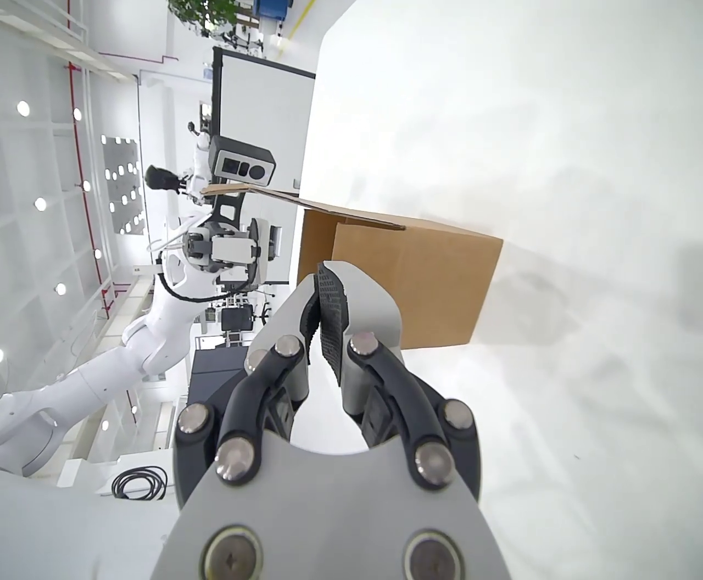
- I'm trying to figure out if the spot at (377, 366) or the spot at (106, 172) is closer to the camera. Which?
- The spot at (377, 366) is closer to the camera.
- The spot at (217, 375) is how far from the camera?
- Approximately 4.28m.
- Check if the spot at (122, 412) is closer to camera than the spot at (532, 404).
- No
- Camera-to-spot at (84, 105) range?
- Looks like 4.59m.
